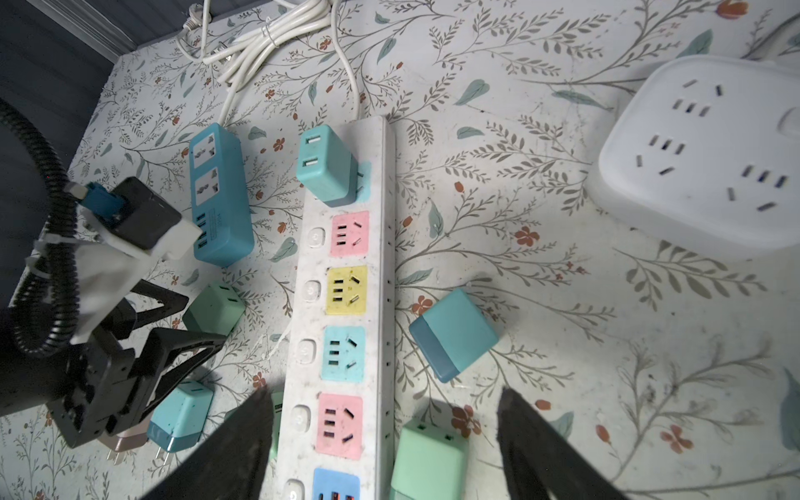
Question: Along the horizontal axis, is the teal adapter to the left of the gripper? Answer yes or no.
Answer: Yes.

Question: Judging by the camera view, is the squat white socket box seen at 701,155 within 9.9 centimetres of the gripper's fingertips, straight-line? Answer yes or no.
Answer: No.

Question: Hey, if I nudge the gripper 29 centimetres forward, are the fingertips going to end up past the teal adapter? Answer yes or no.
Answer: Yes.

